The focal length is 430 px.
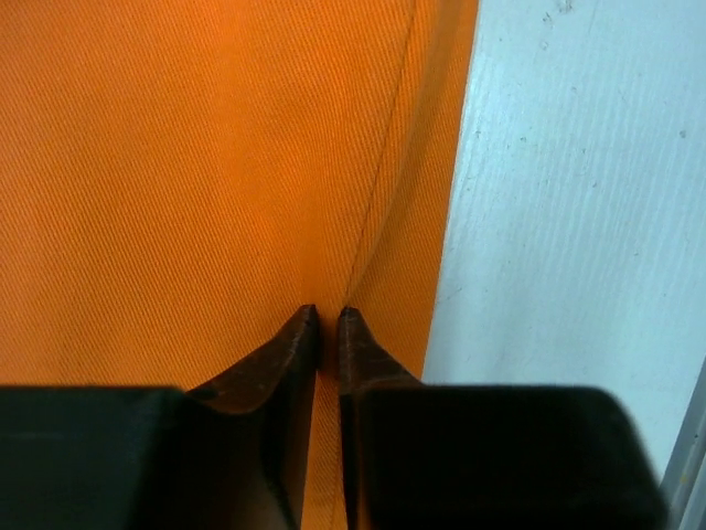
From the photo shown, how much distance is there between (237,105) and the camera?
0.484 ft

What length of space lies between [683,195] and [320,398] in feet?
0.53

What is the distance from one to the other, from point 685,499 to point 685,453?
23 millimetres

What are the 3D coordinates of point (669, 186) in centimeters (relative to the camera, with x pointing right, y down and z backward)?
(12.7, -3.2, -16.7)

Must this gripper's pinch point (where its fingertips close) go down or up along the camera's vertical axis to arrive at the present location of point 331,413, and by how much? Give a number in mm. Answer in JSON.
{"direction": "down", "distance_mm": 38}

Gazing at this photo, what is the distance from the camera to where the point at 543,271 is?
17.0 centimetres

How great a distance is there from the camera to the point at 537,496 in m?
0.03

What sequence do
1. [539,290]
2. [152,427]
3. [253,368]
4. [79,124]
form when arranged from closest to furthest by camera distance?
[152,427], [253,368], [79,124], [539,290]

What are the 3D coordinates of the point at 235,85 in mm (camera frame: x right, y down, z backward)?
(-37, -62, -146)

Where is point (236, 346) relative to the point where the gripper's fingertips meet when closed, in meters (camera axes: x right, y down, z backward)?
(-0.035, 0.012, -0.011)

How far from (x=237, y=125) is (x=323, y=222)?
0.04m

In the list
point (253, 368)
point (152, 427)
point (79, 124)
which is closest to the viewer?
point (152, 427)

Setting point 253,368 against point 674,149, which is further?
point 674,149

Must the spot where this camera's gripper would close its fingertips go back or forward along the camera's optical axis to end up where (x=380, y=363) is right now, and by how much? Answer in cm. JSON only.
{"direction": "back", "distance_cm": 5.6}

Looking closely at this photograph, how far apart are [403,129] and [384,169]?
1.5 centimetres

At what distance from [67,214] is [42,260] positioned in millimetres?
18

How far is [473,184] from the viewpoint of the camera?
0.530 ft

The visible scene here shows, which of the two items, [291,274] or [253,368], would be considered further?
[291,274]

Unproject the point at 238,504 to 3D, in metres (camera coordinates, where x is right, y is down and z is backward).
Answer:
(-0.015, 0.033, -0.061)

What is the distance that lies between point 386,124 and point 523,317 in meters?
0.09

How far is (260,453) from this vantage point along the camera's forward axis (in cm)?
6.3

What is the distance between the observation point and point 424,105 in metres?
0.15

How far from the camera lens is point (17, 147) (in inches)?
5.58

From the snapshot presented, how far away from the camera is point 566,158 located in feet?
0.53

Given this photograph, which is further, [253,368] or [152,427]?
[253,368]

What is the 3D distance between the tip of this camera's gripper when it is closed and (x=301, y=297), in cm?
1.5

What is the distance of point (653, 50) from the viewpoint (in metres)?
0.16
